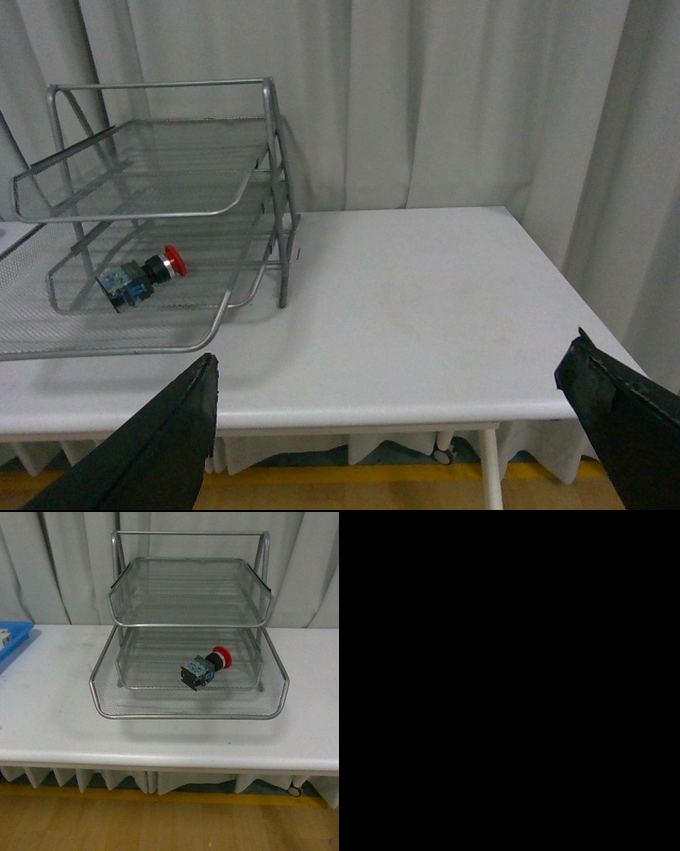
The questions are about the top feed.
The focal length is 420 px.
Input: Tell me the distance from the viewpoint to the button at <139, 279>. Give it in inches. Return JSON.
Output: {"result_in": 18.0}
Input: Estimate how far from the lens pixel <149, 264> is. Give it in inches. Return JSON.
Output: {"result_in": 18.8}
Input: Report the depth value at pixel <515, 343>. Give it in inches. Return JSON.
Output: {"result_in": 18.6}
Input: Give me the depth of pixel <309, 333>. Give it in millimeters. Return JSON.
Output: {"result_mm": 490}
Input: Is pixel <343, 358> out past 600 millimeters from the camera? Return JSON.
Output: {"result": false}
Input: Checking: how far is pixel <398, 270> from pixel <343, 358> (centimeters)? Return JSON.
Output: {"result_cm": 18.4}
